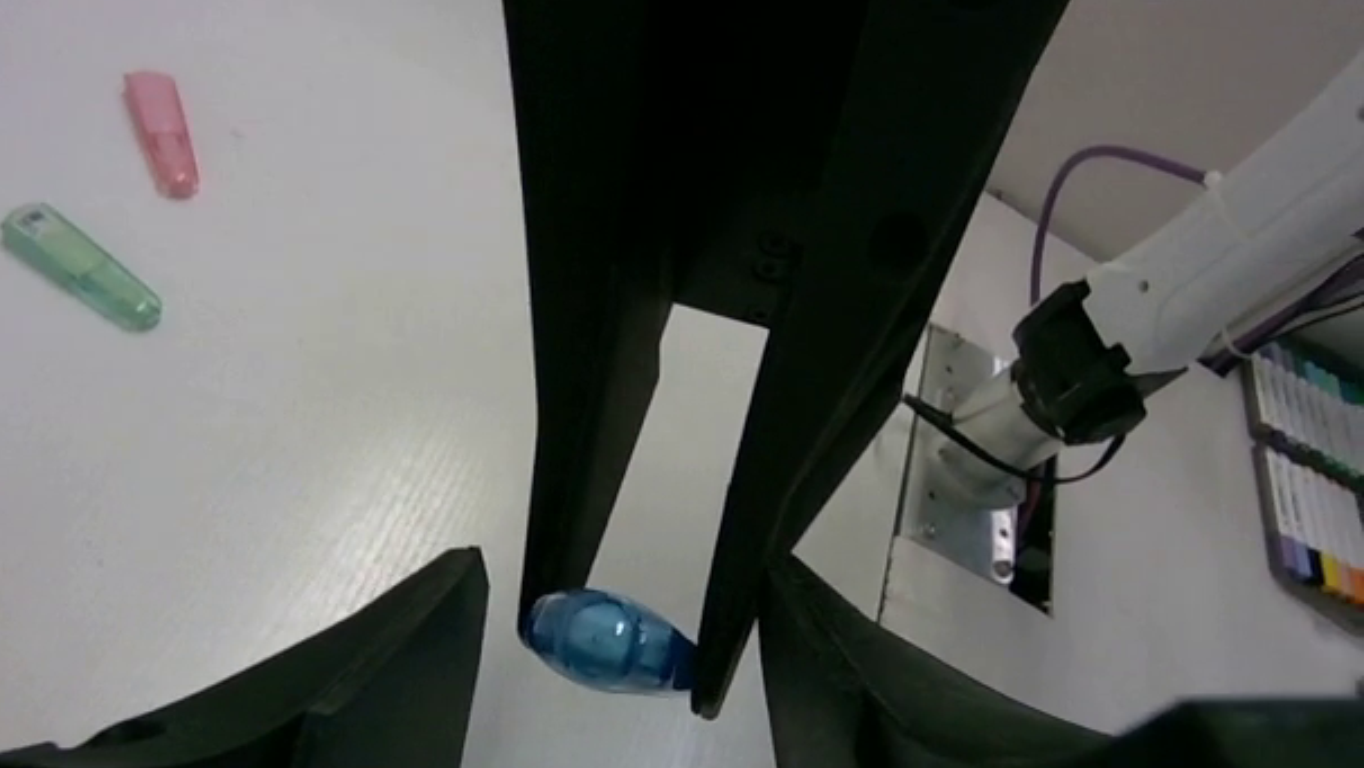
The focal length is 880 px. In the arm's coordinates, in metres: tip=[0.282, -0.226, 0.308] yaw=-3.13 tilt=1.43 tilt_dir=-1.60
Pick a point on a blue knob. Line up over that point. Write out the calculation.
Blue knob: pixel (611, 645)
Where the gripper would land: (600, 585)
Gap right in the picture: about -0.007 m
Gap up in the picture: about -0.023 m
Picture right, in the arm's axes = (cos(yaw), sin(yaw)) = (cos(-3.13), sin(-3.13)) = (-1.000, -0.012)
Picture up, in the arm's axes = (-sin(yaw), cos(yaw)) = (0.012, -1.000)
Move = gap right * picture right + gap up * picture up = -0.007 * (-1.000, -0.012) + (-0.023) * (0.012, -1.000) = (0.007, 0.023) m
Goal = tip + move = (0.282, -0.226) + (0.007, 0.023) = (0.289, -0.203) m
Distance to move = sqrt(0.007^2 + 0.023^2) = 0.024 m
Already lined up (within 0.02 m)? 0.024 >= 0.02, so no
